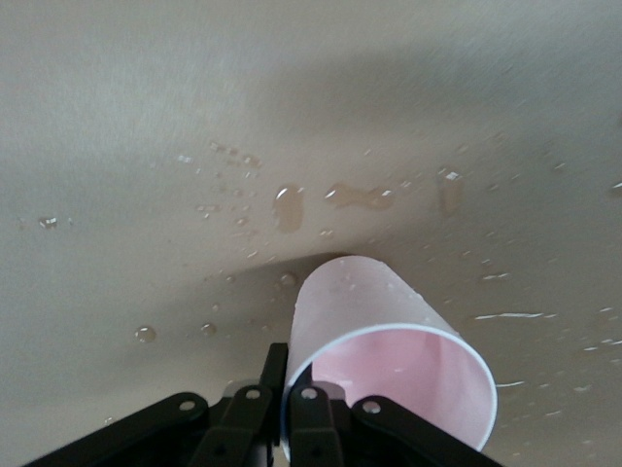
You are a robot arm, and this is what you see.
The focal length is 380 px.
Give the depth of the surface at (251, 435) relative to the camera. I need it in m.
0.092 m.
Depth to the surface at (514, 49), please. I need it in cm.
17.2 cm.
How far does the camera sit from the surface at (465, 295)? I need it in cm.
21.6 cm.
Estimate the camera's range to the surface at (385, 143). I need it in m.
0.185 m.
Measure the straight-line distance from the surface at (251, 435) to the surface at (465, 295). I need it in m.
0.162 m.
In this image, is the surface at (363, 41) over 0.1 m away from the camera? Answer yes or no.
Yes.
